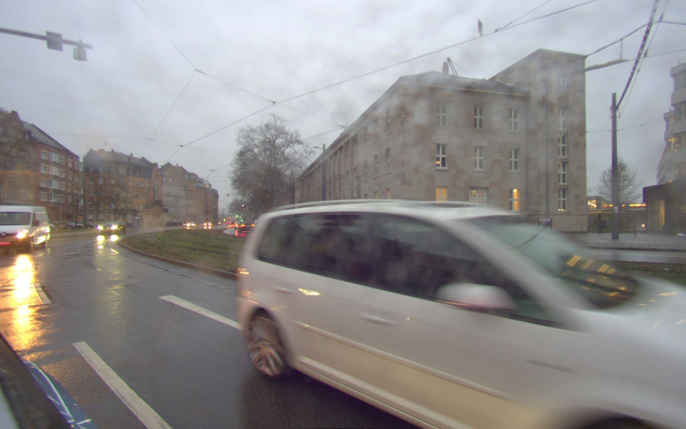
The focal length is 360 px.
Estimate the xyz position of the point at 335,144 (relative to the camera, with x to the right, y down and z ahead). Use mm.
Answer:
(-327, -9545, 50817)

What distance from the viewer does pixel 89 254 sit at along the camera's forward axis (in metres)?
16.7

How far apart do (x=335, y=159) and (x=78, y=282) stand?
46472 mm

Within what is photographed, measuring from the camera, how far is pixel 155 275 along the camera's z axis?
9.56 meters

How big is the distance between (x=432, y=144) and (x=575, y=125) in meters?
13.4

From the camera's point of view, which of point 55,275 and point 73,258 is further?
point 73,258

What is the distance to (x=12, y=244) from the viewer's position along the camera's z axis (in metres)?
18.6

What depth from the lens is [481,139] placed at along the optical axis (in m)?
30.9

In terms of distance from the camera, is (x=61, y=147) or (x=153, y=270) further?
(x=61, y=147)

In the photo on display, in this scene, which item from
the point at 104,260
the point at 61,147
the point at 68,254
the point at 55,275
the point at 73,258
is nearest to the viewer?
the point at 55,275

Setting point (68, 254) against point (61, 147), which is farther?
point (61, 147)

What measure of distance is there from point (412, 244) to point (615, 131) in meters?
26.1

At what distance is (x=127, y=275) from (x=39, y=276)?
8.35ft

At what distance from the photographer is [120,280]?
8.98 m

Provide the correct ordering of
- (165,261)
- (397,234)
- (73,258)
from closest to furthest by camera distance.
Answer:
(397,234), (165,261), (73,258)

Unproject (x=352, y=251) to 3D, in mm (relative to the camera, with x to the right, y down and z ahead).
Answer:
(150, 393, 3732)

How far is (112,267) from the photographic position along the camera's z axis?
38.0ft

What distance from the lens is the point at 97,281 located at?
8827mm

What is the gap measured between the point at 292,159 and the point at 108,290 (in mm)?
52348

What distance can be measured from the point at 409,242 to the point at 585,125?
37.1 m

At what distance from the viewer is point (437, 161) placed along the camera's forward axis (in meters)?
34.8

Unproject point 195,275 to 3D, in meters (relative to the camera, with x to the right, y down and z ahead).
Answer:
(-3.81, 1.61, 9.53)

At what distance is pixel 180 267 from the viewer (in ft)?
36.1
